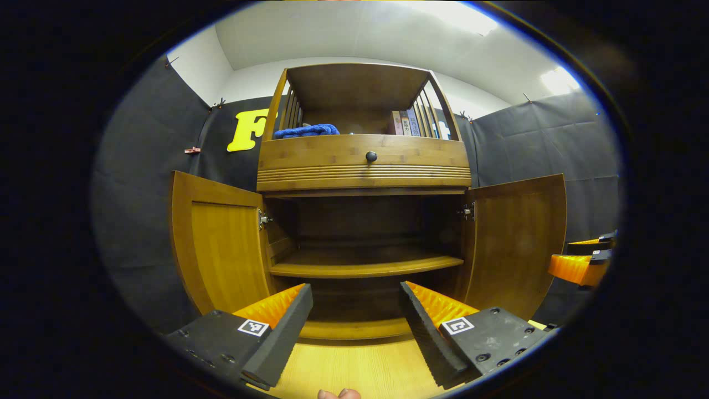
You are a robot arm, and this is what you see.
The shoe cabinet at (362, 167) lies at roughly 41 centimeters from the camera.
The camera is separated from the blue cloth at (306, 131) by 47 centimeters.
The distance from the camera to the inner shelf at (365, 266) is 46 centimeters.
